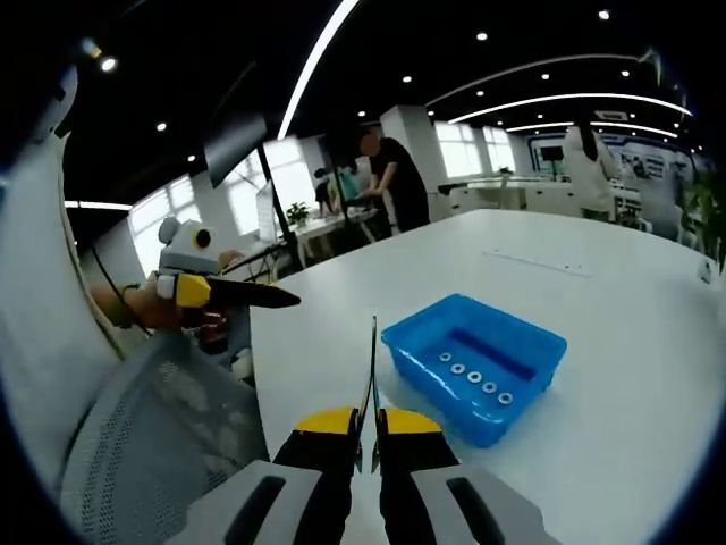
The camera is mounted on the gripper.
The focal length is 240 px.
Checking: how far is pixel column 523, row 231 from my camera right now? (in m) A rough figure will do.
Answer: 0.64 m
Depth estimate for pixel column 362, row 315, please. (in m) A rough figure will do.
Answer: 0.43 m
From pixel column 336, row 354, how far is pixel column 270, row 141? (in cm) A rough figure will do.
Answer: 461 cm
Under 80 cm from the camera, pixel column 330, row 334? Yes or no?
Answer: Yes
